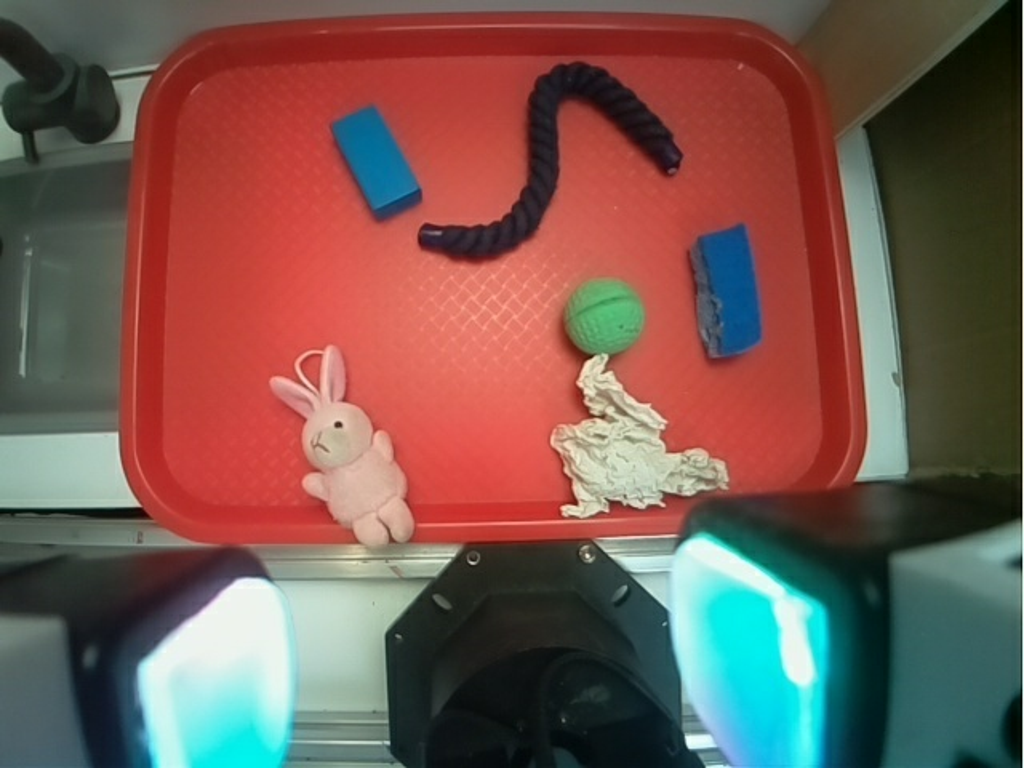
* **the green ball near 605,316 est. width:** 1.6 inches
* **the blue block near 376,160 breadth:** 1.1 inches
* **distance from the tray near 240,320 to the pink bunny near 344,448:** 4.0 inches
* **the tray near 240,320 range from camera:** 11.2 inches
